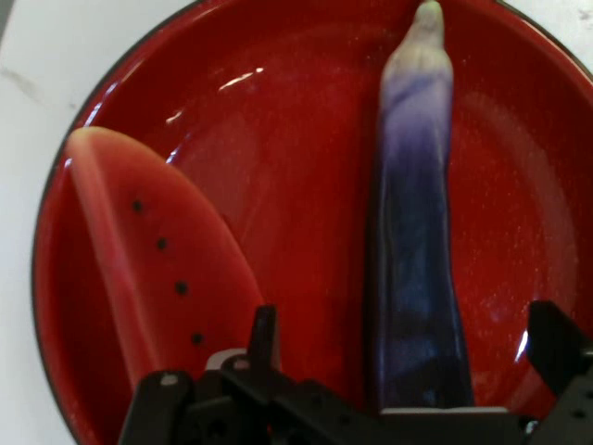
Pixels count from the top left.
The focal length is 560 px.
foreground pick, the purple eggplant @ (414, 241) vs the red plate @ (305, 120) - The purple eggplant.
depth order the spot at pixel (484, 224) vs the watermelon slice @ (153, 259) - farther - The spot at pixel (484, 224).
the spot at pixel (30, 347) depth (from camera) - 25.3 centimeters.
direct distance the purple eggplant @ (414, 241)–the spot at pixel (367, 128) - 6.7 centimeters.
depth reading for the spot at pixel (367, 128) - 25.5 centimeters.
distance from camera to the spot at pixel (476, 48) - 23.9 centimeters.
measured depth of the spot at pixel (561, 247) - 23.7 centimeters.
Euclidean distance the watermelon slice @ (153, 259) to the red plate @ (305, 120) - 10.6 centimeters.
